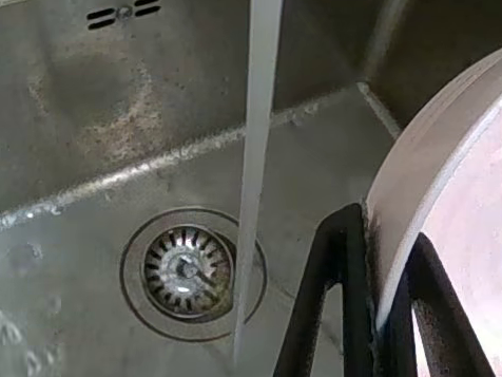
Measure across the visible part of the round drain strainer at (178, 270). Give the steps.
True size ≈ 11.1 cm
Edge pixels: (176, 338), (180, 209)
Size in pixels = sqrt((180 - 176)^2 + (338 - 209)^2) = 129 px
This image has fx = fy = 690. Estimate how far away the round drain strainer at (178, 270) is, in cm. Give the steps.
Depth = focal length * true size / size in pixels = 690 * 11.1 / 129 = 59.4 cm
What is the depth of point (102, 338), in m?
0.537
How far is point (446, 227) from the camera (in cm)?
16.8
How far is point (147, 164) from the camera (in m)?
0.584
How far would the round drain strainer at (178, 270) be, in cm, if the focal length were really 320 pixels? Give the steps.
Depth = focal length * true size / size in pixels = 320 * 11.1 / 129 = 27.5 cm
